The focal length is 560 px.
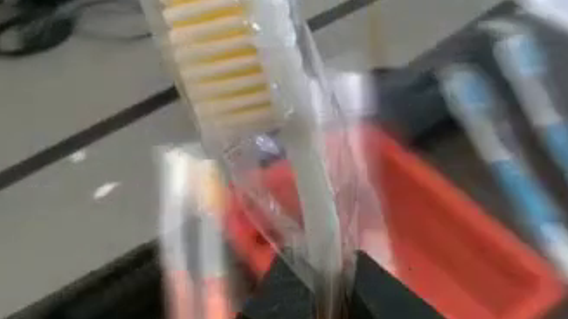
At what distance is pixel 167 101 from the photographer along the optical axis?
1.749 m

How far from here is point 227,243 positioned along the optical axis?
0.281 meters

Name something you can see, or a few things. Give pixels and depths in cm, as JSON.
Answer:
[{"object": "wrapped toothbrush", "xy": [234, 80], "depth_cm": 8.4}]

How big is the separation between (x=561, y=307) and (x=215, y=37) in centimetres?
26.8

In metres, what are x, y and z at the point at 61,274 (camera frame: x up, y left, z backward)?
(-0.278, 0.536, -1.332)

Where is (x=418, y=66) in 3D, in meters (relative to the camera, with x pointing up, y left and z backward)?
(0.058, -0.084, -0.356)

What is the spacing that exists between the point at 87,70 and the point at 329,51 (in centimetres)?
82.1

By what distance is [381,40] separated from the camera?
193.2cm

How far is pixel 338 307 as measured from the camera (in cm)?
8.8

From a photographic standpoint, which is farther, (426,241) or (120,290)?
(426,241)

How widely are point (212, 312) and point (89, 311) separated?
0.075 m

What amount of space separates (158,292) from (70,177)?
4.422 feet

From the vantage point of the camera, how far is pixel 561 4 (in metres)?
0.423

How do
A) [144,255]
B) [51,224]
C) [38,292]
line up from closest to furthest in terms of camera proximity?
[144,255] < [38,292] < [51,224]

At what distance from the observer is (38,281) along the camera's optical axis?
51.97 inches

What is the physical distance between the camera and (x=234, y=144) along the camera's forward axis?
0.087 metres

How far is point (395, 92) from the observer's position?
346mm

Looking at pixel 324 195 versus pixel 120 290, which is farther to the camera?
pixel 120 290
